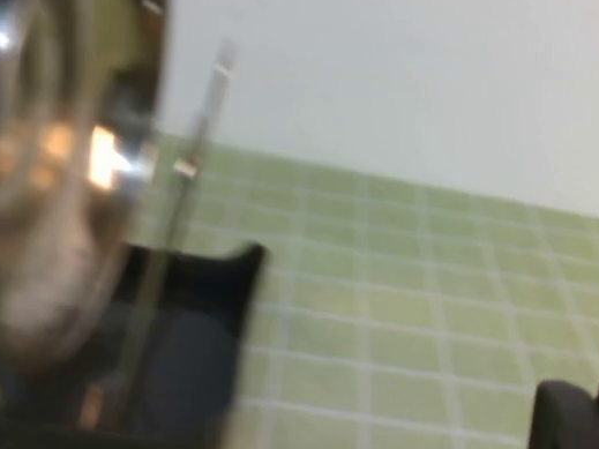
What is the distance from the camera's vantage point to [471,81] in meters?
0.569

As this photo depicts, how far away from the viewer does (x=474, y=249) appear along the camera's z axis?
0.544 metres

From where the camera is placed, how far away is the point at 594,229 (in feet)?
2.012

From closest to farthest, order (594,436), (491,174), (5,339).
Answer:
1. (594,436)
2. (5,339)
3. (491,174)

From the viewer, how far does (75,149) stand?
13.44 inches

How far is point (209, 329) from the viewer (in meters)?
0.408

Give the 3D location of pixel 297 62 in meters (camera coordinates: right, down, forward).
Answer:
(-0.002, -0.131, 0.573)

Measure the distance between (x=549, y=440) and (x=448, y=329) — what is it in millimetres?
359

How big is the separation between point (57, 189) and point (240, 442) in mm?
150

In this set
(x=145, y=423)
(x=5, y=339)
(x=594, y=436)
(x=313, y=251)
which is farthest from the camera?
(x=313, y=251)

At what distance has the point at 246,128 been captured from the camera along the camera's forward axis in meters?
0.606

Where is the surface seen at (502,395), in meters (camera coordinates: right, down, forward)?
(0.120, 0.101, 0.410)

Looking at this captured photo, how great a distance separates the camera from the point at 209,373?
379mm

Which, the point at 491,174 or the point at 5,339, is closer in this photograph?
the point at 5,339

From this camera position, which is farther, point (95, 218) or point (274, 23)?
point (274, 23)

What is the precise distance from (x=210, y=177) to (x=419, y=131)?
182 mm

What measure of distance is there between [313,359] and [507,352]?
13.1 centimetres

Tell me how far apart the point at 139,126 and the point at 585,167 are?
0.408m

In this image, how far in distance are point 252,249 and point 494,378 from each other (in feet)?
0.545

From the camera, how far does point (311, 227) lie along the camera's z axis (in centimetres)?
52.5

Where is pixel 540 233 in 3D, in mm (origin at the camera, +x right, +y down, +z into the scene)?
(202, 8, 586)

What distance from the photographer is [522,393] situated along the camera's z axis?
415mm

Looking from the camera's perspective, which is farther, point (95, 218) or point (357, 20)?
point (357, 20)
